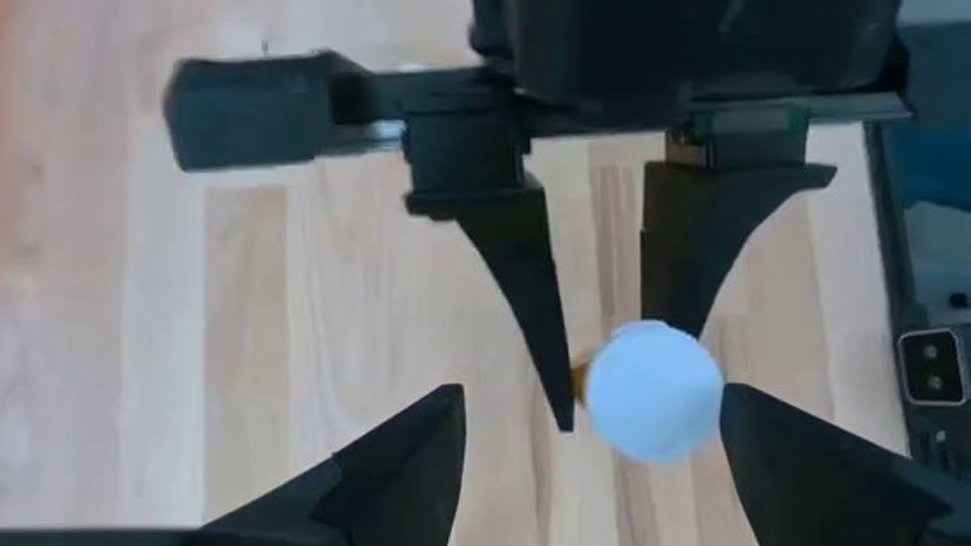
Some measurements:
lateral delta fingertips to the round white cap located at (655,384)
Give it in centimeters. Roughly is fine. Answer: The horizontal offset in the image from the tool tip to the round white cap located at (655,384) is 1 centimeter to the right.
